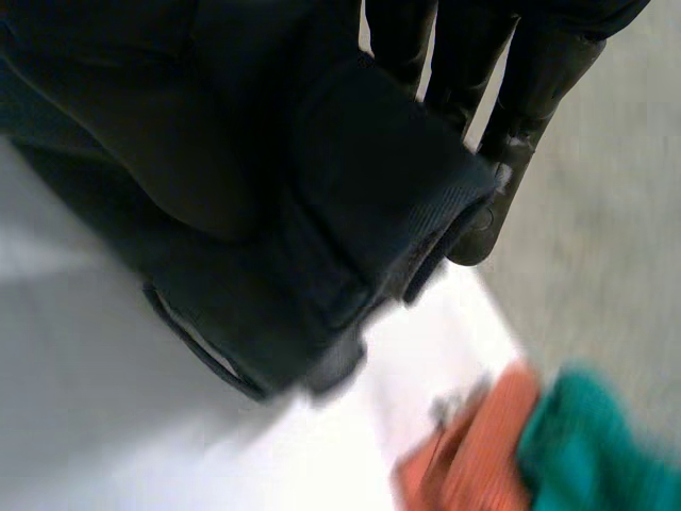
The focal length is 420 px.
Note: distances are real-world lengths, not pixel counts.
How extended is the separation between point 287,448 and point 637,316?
0.514 metres

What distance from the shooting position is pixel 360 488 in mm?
202

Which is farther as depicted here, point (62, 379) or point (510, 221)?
point (510, 221)

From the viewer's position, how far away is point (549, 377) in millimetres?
568

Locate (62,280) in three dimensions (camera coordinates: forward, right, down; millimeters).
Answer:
(141, -93, 10)

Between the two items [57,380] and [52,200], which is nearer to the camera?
[57,380]

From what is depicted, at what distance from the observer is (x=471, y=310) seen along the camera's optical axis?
1.591 feet

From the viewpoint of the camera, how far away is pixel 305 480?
179 mm

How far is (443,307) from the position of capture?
1.353ft

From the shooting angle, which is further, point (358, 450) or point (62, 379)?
point (358, 450)

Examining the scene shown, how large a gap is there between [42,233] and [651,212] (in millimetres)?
592

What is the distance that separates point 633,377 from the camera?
0.522 metres

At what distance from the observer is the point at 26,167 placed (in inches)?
5.86

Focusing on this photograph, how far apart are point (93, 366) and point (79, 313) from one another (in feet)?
0.062

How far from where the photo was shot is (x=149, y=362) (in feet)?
0.496

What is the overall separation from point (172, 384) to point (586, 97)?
566 mm

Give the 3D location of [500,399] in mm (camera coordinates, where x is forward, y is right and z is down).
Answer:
(282, 111, 100)

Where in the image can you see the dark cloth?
(266,213)
